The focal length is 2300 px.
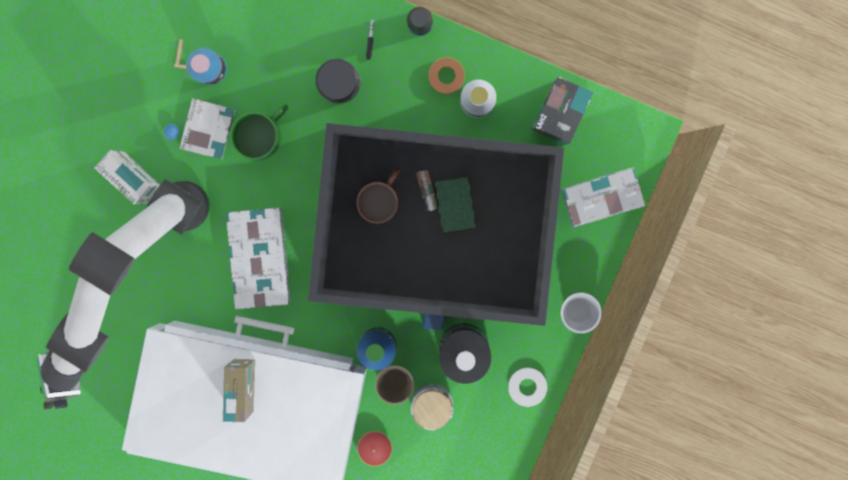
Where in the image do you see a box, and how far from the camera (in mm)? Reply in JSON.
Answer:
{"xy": [602, 197], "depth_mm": 3982}

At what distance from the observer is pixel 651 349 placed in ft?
15.815

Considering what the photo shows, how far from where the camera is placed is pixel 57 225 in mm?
4077

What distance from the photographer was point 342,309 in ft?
13.372

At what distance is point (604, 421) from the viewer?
387.9 centimetres

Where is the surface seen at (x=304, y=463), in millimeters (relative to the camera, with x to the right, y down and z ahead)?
(-203, 380, 3913)

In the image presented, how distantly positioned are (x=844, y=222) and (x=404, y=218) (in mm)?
1176

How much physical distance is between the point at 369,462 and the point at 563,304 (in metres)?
0.439

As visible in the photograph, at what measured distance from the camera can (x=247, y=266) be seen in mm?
4010

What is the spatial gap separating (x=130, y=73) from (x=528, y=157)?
2.356ft

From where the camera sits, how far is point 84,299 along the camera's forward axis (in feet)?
11.339

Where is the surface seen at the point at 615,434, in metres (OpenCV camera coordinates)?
(0.401, 0.407, 4.825)

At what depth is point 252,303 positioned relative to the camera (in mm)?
4011

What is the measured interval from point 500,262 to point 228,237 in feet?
1.578

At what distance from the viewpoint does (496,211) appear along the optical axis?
406.6 centimetres
